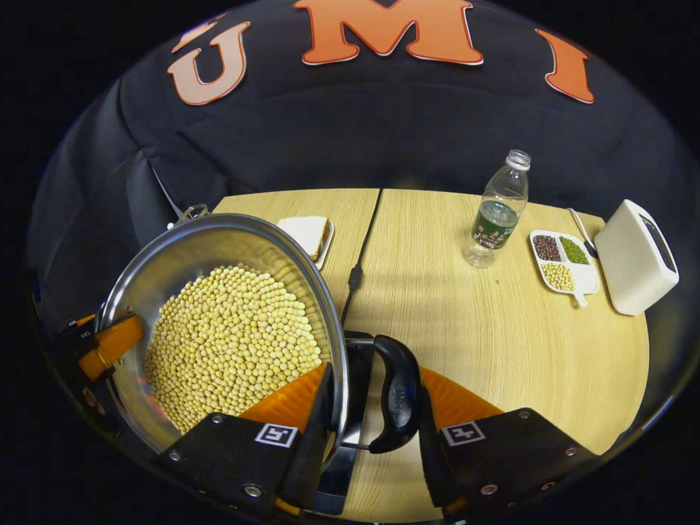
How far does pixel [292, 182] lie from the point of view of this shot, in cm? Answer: It's roughly 65.3 cm from the lens.
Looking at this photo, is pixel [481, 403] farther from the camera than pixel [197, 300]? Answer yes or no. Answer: no
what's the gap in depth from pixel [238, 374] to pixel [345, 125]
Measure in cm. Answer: Just about 30.7 cm.
